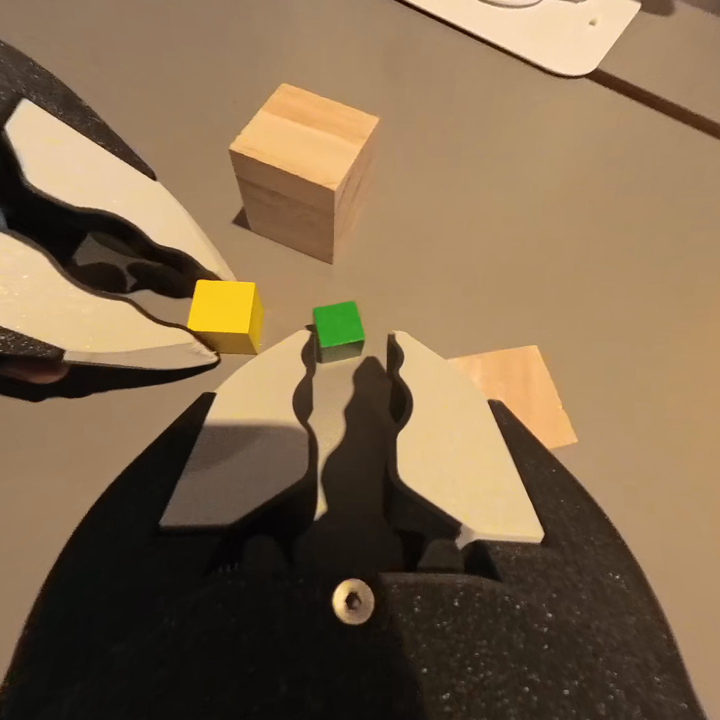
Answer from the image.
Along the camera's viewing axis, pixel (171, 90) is 0.226m out.
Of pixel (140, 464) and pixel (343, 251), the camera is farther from pixel (343, 251).
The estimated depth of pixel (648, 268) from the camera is 0.210m.
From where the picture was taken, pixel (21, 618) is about 0.123m away.
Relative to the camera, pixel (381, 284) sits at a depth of 0.189m.
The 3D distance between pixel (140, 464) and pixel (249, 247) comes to 0.145m.
